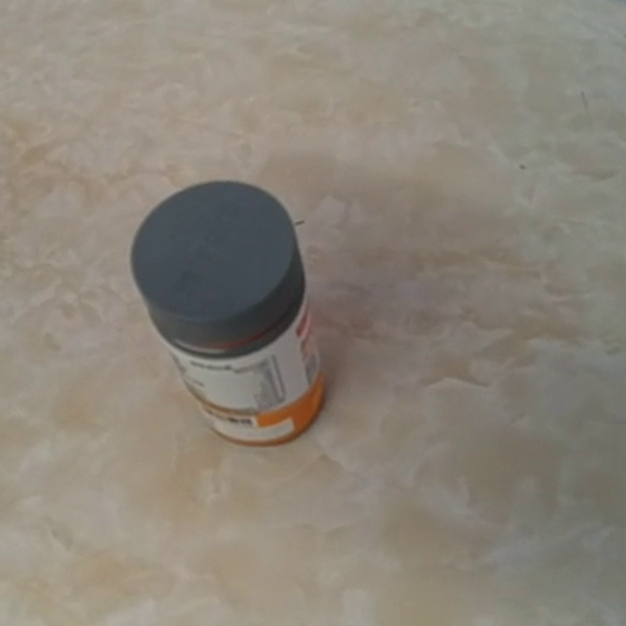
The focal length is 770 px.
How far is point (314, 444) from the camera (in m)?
0.31
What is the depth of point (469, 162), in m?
0.36
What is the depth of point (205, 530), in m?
0.30
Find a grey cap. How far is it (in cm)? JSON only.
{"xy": [216, 263], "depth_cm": 22.7}
